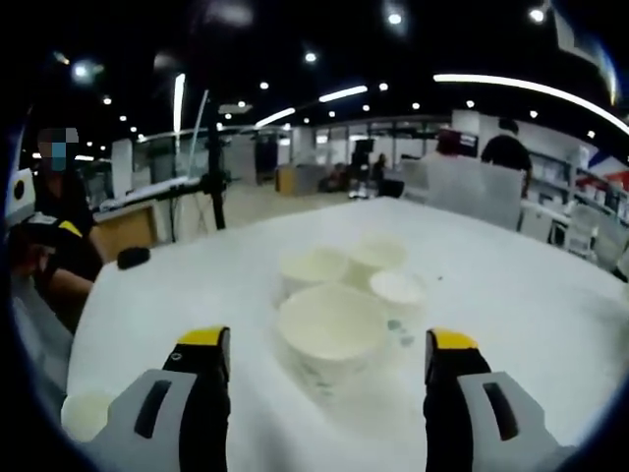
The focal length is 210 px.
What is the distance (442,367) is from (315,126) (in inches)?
234.85

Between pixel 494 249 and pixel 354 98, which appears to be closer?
pixel 494 249

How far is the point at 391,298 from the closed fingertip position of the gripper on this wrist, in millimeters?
46

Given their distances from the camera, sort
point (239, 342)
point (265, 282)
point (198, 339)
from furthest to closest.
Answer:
point (265, 282), point (239, 342), point (198, 339)

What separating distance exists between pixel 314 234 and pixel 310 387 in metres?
0.391

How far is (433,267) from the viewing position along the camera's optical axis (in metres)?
0.354

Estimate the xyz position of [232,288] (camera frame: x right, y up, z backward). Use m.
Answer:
(-0.141, -0.076, -0.292)

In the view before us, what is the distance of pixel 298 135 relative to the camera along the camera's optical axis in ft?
17.250

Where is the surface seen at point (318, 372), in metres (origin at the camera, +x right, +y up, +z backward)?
(-0.003, -0.085, -0.113)

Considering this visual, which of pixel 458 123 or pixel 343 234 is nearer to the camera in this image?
pixel 343 234

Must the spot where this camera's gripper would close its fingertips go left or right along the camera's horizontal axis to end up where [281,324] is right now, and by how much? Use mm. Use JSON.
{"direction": "left", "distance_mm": 39}

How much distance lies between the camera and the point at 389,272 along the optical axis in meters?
0.179

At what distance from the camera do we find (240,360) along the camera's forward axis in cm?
17.3

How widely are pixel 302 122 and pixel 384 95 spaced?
236.0cm

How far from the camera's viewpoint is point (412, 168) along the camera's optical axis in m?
2.052

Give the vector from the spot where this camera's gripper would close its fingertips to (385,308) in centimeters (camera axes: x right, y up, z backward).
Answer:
(3.4, 0.4, -1.5)

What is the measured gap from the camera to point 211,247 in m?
0.434

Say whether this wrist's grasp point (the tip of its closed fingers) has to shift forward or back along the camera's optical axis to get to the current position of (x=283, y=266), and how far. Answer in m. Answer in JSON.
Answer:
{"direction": "forward", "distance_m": 0.068}

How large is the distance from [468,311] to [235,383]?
301 millimetres

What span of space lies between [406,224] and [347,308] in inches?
20.81

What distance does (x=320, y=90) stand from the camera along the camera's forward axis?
3.898 m

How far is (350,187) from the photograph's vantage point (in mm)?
5478

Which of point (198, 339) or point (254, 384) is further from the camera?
point (254, 384)

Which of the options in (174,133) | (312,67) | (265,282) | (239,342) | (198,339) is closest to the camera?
(198,339)

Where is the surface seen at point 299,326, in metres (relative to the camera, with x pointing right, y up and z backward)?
(-0.016, -0.057, -0.125)

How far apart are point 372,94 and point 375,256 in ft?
18.634

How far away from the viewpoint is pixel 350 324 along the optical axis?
12.8cm
